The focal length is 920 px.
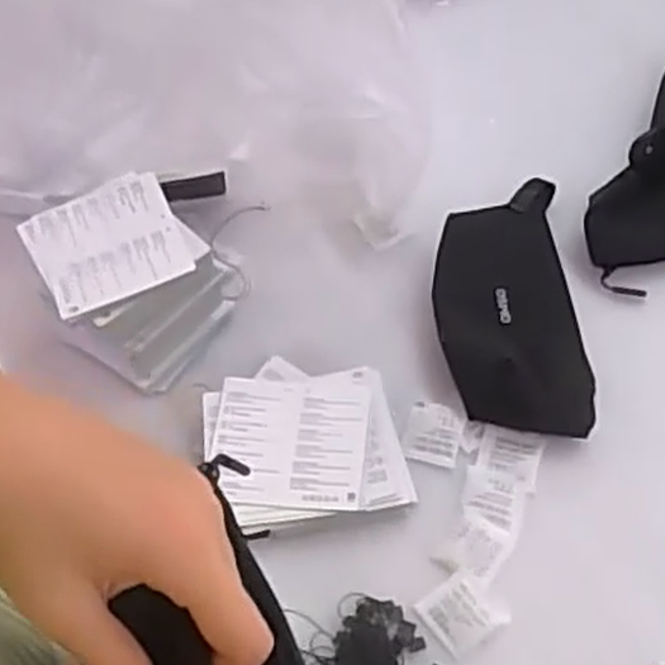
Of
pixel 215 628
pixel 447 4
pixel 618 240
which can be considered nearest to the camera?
pixel 215 628

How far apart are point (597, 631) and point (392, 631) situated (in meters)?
0.119

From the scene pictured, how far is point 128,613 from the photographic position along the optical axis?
1.004ft

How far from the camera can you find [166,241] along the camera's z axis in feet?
2.014

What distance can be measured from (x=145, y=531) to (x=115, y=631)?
40 millimetres

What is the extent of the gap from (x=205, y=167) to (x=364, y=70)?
17.1cm

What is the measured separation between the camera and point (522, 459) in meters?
0.602

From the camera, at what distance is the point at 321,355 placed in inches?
26.26

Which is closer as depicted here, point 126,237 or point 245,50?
point 126,237

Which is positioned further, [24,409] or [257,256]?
[257,256]

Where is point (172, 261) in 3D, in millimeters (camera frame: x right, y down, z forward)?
(-106, -47, 611)

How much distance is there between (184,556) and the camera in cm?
29.4

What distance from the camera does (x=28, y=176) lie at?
2.377ft

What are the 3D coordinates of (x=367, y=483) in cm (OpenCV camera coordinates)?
(2.2, 9.5, 58.6)

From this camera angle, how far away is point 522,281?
2.147 ft

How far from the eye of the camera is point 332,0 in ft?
2.371

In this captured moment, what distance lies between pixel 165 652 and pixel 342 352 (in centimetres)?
37.5

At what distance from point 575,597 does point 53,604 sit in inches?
13.74

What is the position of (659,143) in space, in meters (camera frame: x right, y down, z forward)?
(0.248, -0.143, 0.699)

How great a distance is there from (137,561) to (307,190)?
497 mm

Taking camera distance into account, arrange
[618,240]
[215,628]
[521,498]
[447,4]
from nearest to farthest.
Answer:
1. [215,628]
2. [521,498]
3. [618,240]
4. [447,4]

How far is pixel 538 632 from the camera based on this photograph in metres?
0.541

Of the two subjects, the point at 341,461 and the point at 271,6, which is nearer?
the point at 341,461
